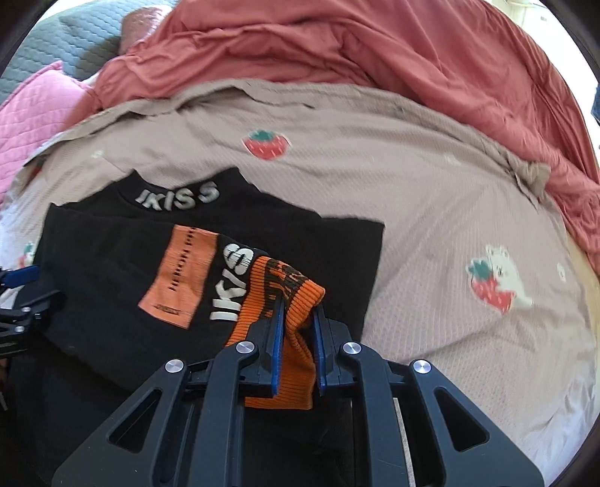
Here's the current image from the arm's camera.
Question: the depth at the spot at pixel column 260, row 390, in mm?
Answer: Depth: 61 millimeters.

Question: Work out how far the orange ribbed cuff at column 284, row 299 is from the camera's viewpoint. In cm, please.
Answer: Its depth is about 11.2 centimeters.

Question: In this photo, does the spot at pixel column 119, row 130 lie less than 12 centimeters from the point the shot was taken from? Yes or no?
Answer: No.

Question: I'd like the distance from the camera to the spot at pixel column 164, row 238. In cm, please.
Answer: That's 15.8 centimeters.

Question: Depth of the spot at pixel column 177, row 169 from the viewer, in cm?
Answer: Around 22.6 centimeters.

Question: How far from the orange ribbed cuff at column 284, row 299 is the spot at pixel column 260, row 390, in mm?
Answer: Around 55 millimeters, point to point.

